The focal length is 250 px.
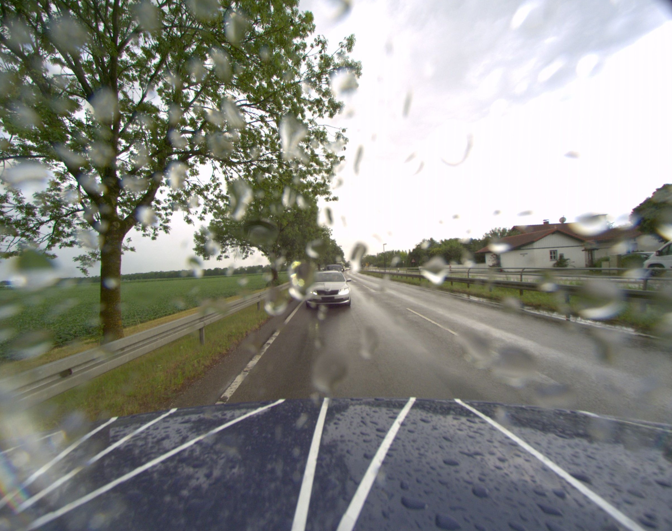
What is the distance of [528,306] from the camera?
30.5 ft

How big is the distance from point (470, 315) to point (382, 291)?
8.13 m

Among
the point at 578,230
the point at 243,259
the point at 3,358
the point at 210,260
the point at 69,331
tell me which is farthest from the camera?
the point at 578,230

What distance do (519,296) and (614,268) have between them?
14.9 meters

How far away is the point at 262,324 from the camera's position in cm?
727

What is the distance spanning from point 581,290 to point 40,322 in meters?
27.0

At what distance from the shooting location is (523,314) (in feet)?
27.5

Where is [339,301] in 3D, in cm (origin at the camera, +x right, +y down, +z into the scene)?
(10, 139, 972)

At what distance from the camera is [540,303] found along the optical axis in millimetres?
8732

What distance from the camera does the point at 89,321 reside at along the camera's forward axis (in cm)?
1435

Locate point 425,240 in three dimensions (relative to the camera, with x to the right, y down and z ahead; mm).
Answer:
(22634, -6265, 65900)

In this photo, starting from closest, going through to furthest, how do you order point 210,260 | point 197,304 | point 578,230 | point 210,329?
1. point 210,329
2. point 197,304
3. point 210,260
4. point 578,230

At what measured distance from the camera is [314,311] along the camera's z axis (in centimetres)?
973

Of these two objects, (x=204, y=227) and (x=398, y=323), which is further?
(x=204, y=227)

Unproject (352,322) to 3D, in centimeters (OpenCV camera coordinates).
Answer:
(48, 172, 767)

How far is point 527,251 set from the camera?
99.3 ft

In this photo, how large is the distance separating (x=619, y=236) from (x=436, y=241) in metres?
35.3

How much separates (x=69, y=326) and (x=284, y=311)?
12.9 metres

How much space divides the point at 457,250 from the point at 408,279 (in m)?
21.1

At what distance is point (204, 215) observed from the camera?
37.8 feet

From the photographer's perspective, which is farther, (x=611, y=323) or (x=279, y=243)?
(x=279, y=243)

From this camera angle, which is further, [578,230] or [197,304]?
[578,230]

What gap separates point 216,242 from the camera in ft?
78.4
